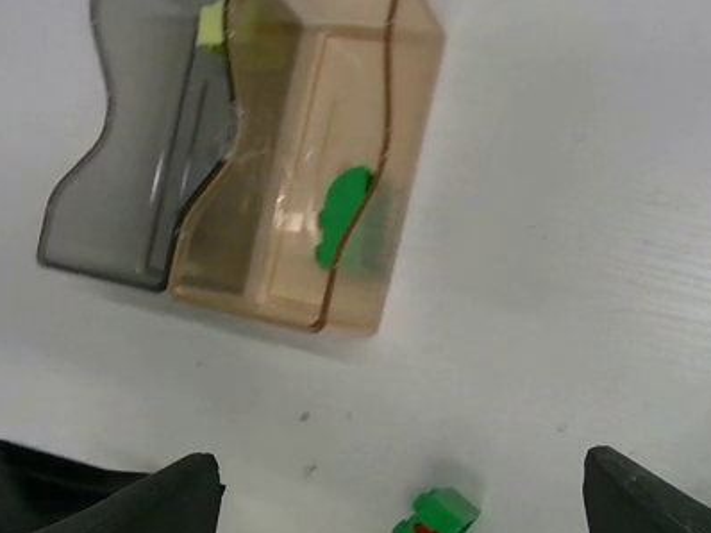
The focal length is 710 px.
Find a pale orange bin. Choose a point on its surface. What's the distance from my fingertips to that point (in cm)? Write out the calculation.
Where the fingertips would meet: pixel (400, 465), depth ≈ 14.9 cm
Pale orange bin: pixel (336, 38), depth ≈ 35.9 cm
Ahead = object depth − fingertip depth = 35.9 − 14.9 = 21.0 cm
Right of the fingertips ≈ -4.0 cm
Down from the fingertips ≈ -19.0 cm
Total distance = √(ahead² + right² + down²) = √(21.0² + (-4.0)² + (-19.0)²) = 28.6 cm
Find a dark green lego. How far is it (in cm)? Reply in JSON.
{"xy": [443, 516], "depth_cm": 30.3}
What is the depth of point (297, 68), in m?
0.364
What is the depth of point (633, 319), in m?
0.308
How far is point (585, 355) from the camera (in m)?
0.315
